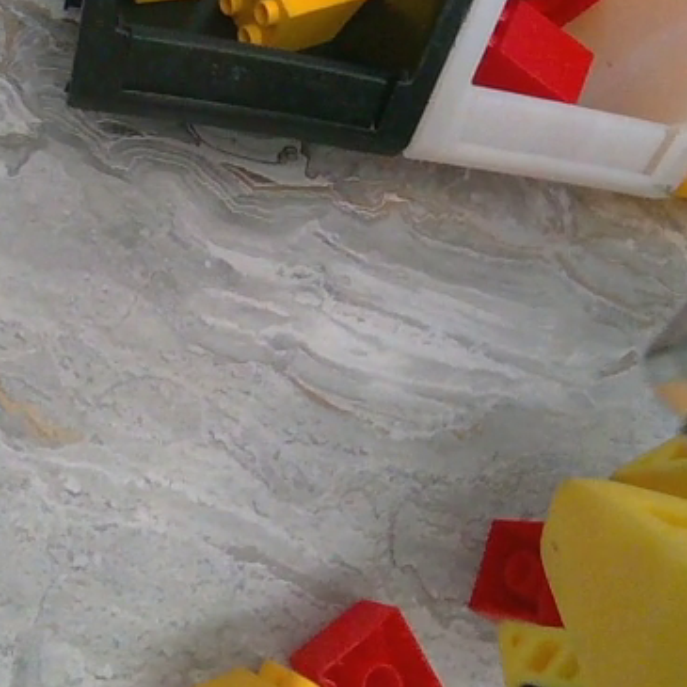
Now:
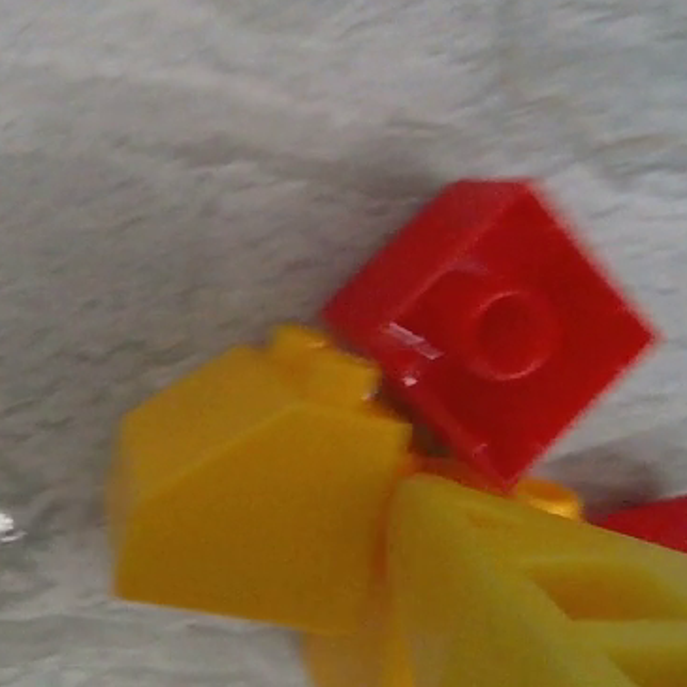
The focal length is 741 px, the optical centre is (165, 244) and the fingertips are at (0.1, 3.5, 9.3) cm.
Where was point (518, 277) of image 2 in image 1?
[386, 657]
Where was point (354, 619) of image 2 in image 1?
out of view
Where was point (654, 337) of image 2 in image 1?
out of view
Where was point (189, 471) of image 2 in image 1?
out of view
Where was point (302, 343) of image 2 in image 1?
[280, 670]
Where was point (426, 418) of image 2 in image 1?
out of view
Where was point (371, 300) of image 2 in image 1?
[315, 659]
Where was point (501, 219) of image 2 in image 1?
[382, 624]
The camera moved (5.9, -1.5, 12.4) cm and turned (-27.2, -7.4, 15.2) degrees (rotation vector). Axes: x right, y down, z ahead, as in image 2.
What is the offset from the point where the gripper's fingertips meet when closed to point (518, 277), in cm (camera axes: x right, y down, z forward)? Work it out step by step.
Match in image 1: (386, 657)
Lens distortion: too large to triangulate
Depth by eye ≈ 10.3 cm
Right of the camera = (x − centre x) × depth ÷ focal length = (518 − 165) × 10.3 ÷ 741 = 4.9 cm
Down from the camera = (y − centre y) × depth ÷ focal length = (277 − 244) × 10.3 ÷ 741 = 0.5 cm
Offset = (right, down, depth) − fingertips = (4.9, 0.5, 10.3) − (0.1, 3.5, 9.3) = (4.8, -3.0, 1.0) cm
Would the fingertips close on that exact spot? no
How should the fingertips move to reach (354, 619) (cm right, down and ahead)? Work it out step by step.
Match in image 1: out of view, so can't triangulate
Depth by eye ≈ 9.7 cm
Right of the camera = (x − centre x) × depth ÷ focal length = (354 − 165) × 9.7 ÷ 741 = 2.5 cm
Down from the camera = (y − centre y) × depth ÷ focal length = (619 − 244) × 9.7 ÷ 741 = 4.9 cm
Offset = (right, down, depth) − fingertips = (2.5, 4.9, 9.7) − (0.1, 3.5, 9.3) = (2.4, 1.4, 0.4) cm
Would the fingertips close on that exact spot? maybe
